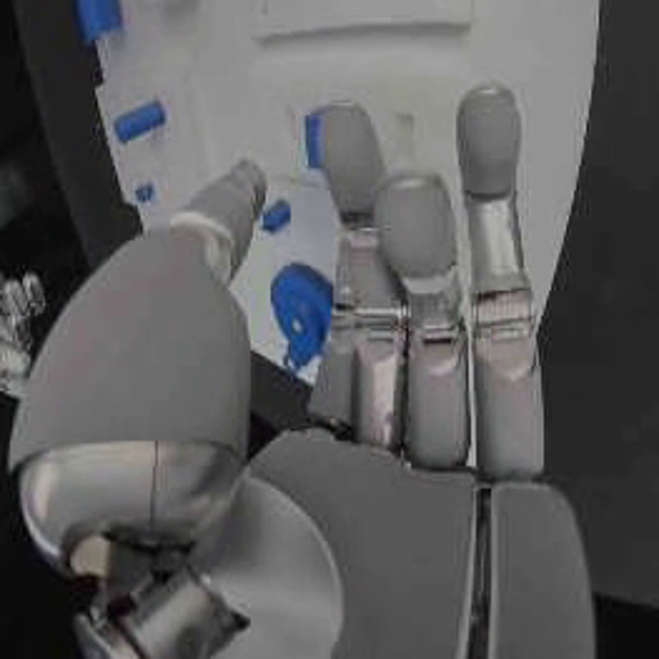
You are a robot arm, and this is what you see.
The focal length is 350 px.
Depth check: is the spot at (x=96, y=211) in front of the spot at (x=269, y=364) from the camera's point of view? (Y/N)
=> N
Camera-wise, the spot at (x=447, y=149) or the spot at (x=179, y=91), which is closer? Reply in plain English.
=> Of the spot at (x=447, y=149) and the spot at (x=179, y=91), the lower depth value goes to the spot at (x=447, y=149).
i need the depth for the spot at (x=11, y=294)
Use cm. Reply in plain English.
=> The spot at (x=11, y=294) lies at roughly 22.8 cm from the camera.
